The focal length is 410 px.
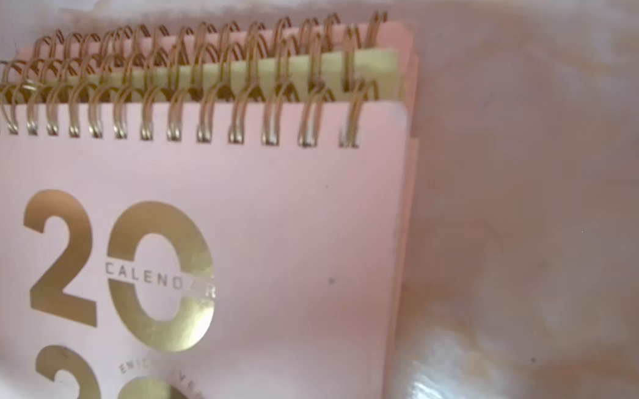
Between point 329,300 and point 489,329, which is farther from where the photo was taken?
point 489,329

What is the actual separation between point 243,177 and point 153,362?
5.6 centimetres

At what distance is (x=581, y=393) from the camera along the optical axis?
0.111 metres

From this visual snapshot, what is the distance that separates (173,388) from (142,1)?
0.401ft

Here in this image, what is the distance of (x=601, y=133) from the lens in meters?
0.107

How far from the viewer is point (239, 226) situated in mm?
92

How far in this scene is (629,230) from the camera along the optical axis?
0.106 metres

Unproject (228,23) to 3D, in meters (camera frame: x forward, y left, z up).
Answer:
(0.134, 0.030, 0.052)

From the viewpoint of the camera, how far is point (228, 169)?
0.304ft

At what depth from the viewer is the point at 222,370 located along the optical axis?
0.324 feet

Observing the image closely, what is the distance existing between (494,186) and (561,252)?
0.022m

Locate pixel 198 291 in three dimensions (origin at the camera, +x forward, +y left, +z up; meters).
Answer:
(0.098, 0.030, -0.021)

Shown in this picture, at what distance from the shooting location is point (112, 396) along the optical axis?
11.3cm

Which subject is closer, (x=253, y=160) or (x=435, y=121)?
(x=253, y=160)

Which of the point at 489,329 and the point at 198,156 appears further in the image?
the point at 489,329

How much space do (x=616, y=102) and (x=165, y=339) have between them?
122mm

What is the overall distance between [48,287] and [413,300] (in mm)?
111

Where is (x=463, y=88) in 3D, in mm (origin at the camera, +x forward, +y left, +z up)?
(115, -36, 26)

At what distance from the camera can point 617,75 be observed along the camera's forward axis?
0.106 metres

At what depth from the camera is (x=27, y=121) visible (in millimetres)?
111

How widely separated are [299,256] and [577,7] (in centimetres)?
8.4
